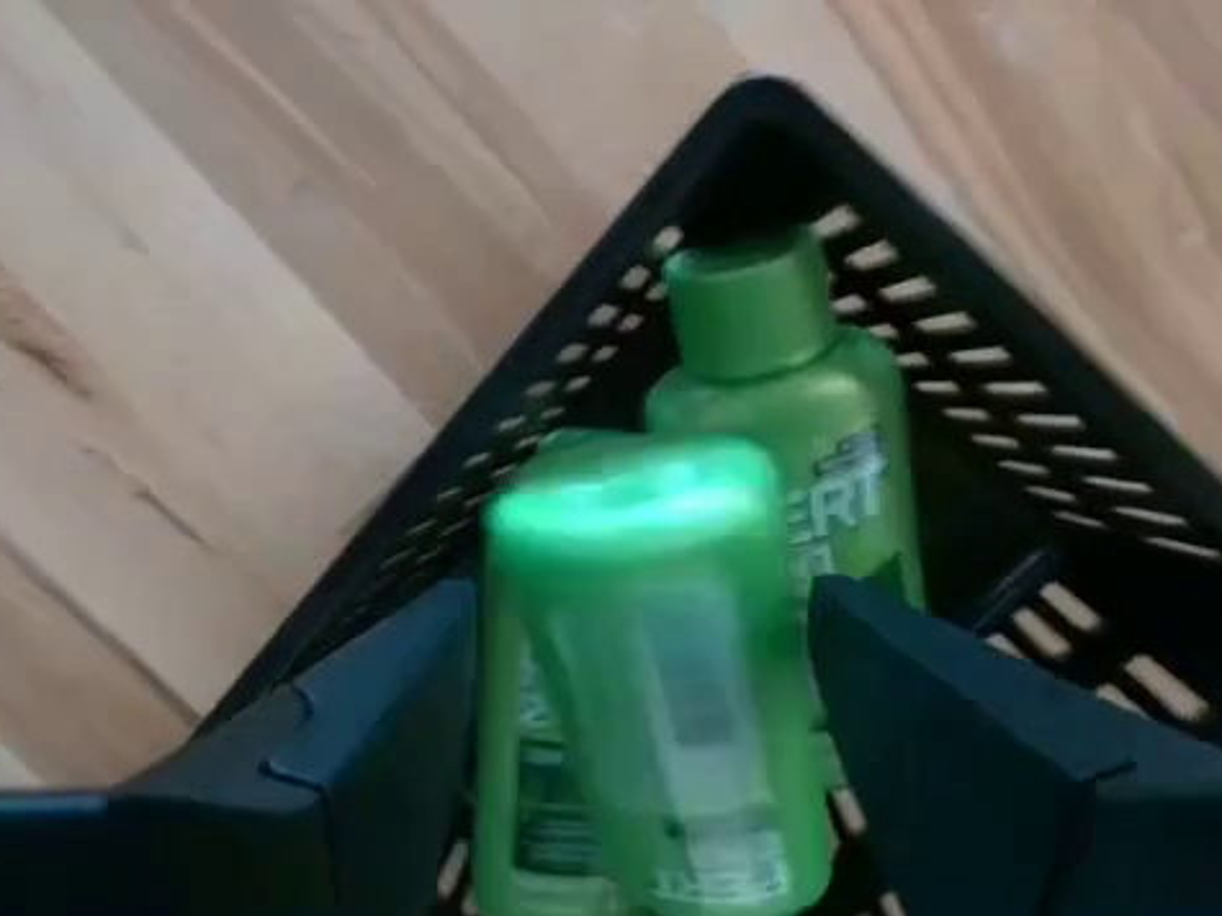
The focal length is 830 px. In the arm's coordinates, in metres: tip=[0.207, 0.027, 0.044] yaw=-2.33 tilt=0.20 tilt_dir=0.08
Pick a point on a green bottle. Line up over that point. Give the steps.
Green bottle: pixel (639, 680)
Spot straight below the gripper: (657, 602)
Gap right in the image: about -0.002 m
Gap up in the image: about -0.010 m
Image right, in the arm's axes = (cos(yaw), sin(yaw)) = (cos(-2.33), sin(-2.33)) = (-0.688, -0.725)
Image up, in the arm's axes = (-sin(yaw), cos(yaw)) = (0.725, -0.688)
Move = gap right * image right + gap up * image up = -0.002 * (-0.688, -0.725) + (-0.010) * (0.725, -0.688) = (-0.006, 0.008) m
New position = tip + move = (0.207, 0.027) + (-0.006, 0.008) = (0.201, 0.035) m
Length of the move = sqrt((-0.006)^2 + 0.008^2) = 0.010 m
Lined up already (within 0.02 m)? 0.010 < 0.02, so yes
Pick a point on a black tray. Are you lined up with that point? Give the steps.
Black tray: pixel (1179, 580)
Spot straight below the gripper: (657, 602)
Gap right in the image: about 0.076 m
Gap up in the image: about -0.001 m
Image right, in the arm's axes = (cos(yaw), sin(yaw)) = (cos(-2.33), sin(-2.33)) = (-0.688, -0.725)
Image up, in the arm's axes = (-sin(yaw), cos(yaw)) = (0.725, -0.688)
Move = gap right * image right + gap up * image up = 0.076 * (-0.688, -0.725) + (-0.001) * (0.725, -0.688) = (-0.053, -0.054) m
New position = tip + move = (0.207, 0.027) + (-0.053, -0.054) = (0.154, -0.027) m
Length of the move = sqrt((-0.053)^2 + (-0.054)^2) = 0.076 m
Lined up (within 0.02 m)? 0.076 >= 0.02, so no
